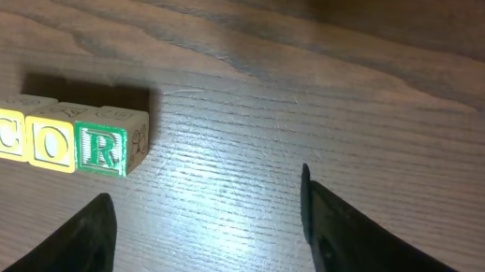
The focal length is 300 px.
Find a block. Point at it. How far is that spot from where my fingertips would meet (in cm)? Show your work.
Where the fingertips would meet: at (198, 213), depth ≈ 9.5 cm
Block: at (3, 114), depth ≈ 16.6 cm
Ahead = object depth - fingertip depth = 16.6 - 9.5 = 7.1 cm
Right of the fingertips ≈ -10.7 cm
Down from the fingertips ≈ -2.8 cm
Straight-line distance = √(ahead² + right² + down²) = √(7.1² + (-10.7)² + (-2.8)²) = 13.1 cm
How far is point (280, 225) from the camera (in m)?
0.179
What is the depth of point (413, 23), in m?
0.139
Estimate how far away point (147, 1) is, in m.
0.164
